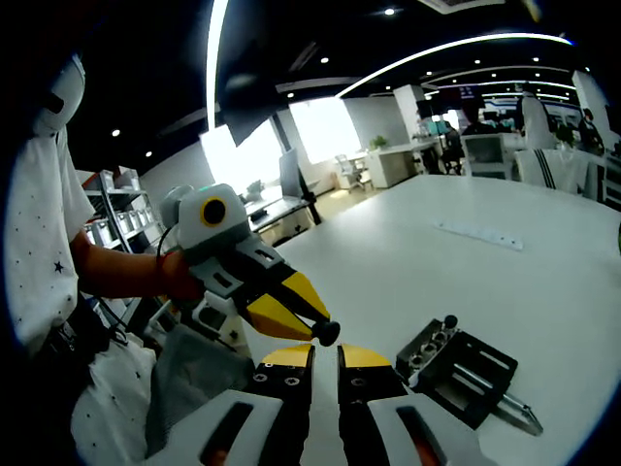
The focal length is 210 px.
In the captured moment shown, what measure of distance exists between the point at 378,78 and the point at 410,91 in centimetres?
91.3

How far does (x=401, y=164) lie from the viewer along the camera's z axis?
3.727 meters

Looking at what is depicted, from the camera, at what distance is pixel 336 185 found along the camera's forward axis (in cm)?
494.9

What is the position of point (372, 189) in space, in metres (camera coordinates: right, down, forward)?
(1.075, -1.193, 4.094)

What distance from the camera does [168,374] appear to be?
0.192 m

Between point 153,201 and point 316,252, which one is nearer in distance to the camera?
point 316,252

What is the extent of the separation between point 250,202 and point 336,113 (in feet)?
11.189

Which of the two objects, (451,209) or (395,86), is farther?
(395,86)

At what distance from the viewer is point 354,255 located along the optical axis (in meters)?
0.566

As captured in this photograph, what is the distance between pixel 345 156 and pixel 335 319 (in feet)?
15.439

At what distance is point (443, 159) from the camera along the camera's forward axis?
326.2cm

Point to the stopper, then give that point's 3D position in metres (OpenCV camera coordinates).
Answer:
[329, 333], at (0.006, 0.057, 0.128)

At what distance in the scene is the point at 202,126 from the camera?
10.594 feet

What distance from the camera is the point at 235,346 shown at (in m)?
1.239

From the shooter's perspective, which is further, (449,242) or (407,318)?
(449,242)

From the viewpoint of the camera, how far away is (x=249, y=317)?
0.143 meters

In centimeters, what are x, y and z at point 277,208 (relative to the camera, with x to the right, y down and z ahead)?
(-21.0, -19.2, 99.3)

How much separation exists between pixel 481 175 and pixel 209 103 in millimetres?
3650
